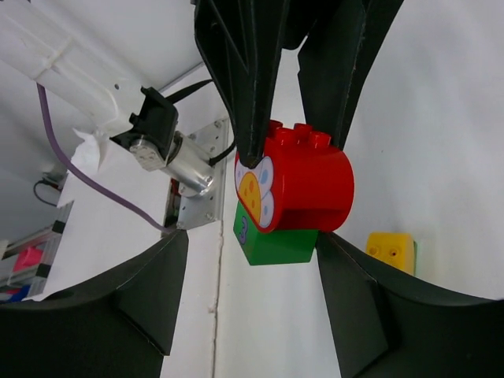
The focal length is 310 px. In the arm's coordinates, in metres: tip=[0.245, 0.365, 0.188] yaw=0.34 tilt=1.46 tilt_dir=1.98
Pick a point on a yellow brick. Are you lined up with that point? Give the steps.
Yellow brick: at (392, 248)
Where the gripper would land if lowered vertically: (251, 237)
Gap right in the image ≈ 0.040 m
Gap up in the image ≈ 0.038 m (as if seen from straight overhead; perspective puts the point's pixel below the landing spot)
Image right, in the arm's axes = (cos(yaw), sin(yaw)) = (cos(0.34), sin(0.34)) = (0.943, 0.333)
Image up, in the arm's axes = (-sin(yaw), cos(yaw)) = (-0.333, 0.943)
Move = gap right × image right + gap up × image up = 0.040 × (0.943, 0.333) + 0.038 × (-0.333, 0.943) = (0.025, 0.049) m
Target = tip + move = (0.245, 0.365) + (0.025, 0.049) = (0.270, 0.414) m
Distance to move = √(0.025² + 0.049²) = 0.055 m
Lined up (within 0.02 m)? 0.055 ≥ 0.02, so no
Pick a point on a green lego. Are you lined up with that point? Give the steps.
Green lego: at (277, 247)
Where the gripper would land if lowered vertically: (251, 237)
Gap right in the image ≈ 0.017 m
Gap up in the image ≈ -0.011 m
Image right, in the arm's axes = (cos(yaw), sin(yaw)) = (cos(0.34), sin(0.34)) = (0.943, 0.333)
Image up, in the arm's axes = (-sin(yaw), cos(yaw)) = (-0.333, 0.943)
Move = gap right × image right + gap up × image up = 0.017 × (0.943, 0.333) + (-0.011) × (-0.333, 0.943) = (0.020, -0.005) m
Target = tip + move = (0.245, 0.365) + (0.020, -0.005) = (0.265, 0.360) m
Distance to move = √(0.020² + (-0.005)²) = 0.021 m
Lined up (within 0.02 m)? 0.021 ≥ 0.02, so no
